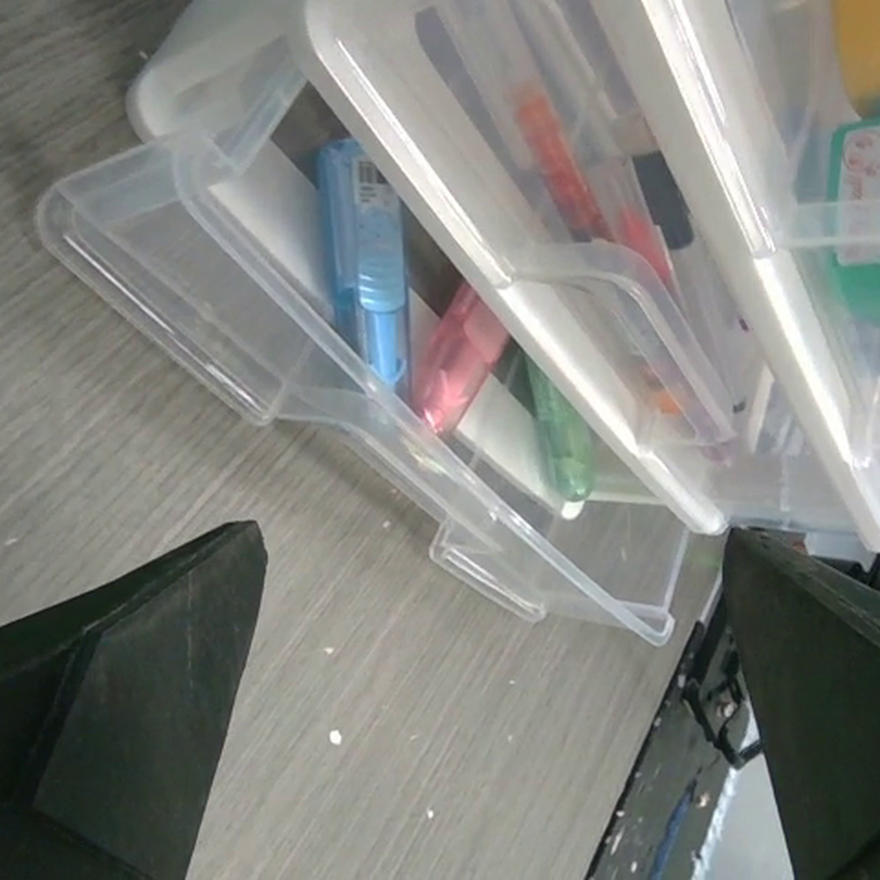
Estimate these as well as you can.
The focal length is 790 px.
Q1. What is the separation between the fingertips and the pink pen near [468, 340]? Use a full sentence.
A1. Right now, the pink pen near [468, 340] is 128 millimetres from the gripper tips.

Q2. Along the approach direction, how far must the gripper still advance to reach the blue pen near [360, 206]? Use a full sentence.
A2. To be level with the blue pen near [360, 206], the gripper must still advance 120 millimetres.

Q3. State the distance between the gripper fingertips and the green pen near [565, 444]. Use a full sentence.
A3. The gap from the gripper tips to the green pen near [565, 444] is around 172 millimetres.

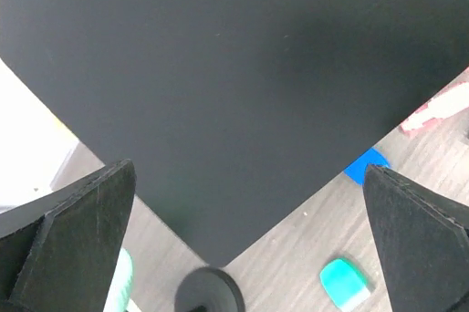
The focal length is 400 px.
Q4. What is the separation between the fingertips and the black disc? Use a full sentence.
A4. Right now, the black disc is 449 millimetres from the gripper tips.

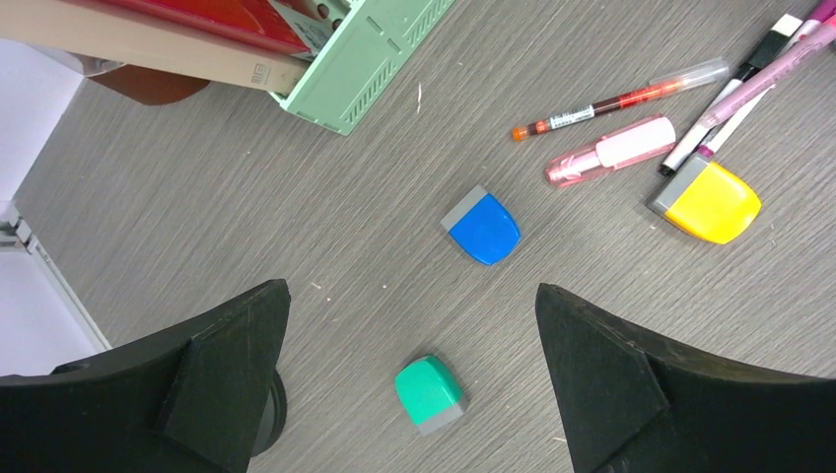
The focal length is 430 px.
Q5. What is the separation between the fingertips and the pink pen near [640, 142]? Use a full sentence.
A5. Right now, the pink pen near [640, 142] is 223 millimetres from the gripper tips.

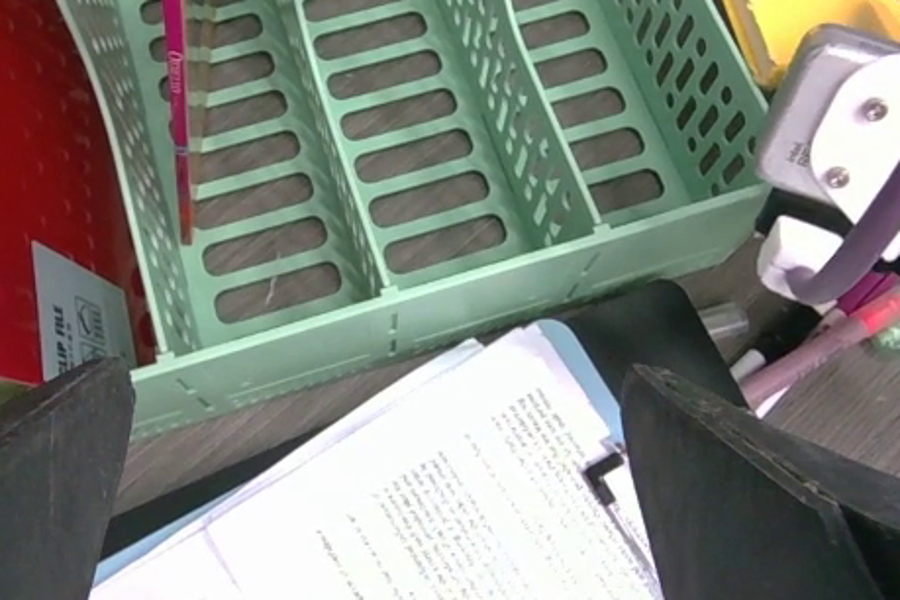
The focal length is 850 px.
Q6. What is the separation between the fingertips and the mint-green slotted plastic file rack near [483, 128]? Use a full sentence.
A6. Right now, the mint-green slotted plastic file rack is 284 millimetres from the gripper tips.

